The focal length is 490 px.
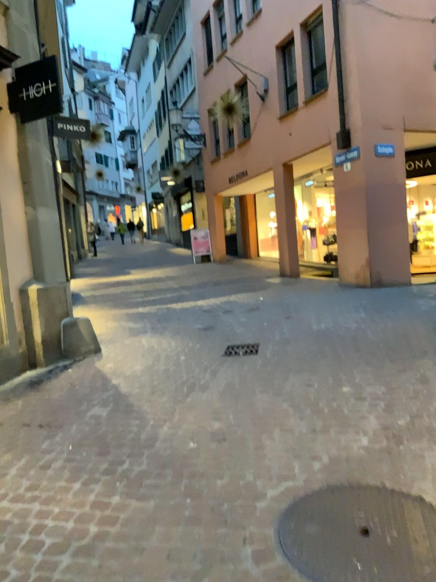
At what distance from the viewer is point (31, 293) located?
487cm

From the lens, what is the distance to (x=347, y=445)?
2670mm

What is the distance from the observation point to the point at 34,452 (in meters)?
2.95

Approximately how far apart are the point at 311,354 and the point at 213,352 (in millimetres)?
910

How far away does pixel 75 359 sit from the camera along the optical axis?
15.6 feet

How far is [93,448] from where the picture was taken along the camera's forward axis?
294 centimetres

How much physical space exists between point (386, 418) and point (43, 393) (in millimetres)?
2673

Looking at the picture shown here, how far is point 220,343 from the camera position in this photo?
16.0ft

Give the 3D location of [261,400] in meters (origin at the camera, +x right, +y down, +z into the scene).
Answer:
(0.31, 0.82, 3.46)

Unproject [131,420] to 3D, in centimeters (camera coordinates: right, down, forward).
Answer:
(-58, 92, 330)

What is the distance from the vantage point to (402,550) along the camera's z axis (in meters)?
1.81

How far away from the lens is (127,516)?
7.32ft

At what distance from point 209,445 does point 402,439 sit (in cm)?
108

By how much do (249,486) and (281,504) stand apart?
8.8 inches

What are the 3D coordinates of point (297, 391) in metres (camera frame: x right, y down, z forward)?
(0.59, 0.79, 3.59)

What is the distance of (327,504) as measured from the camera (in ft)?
7.04

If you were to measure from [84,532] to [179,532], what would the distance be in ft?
1.41
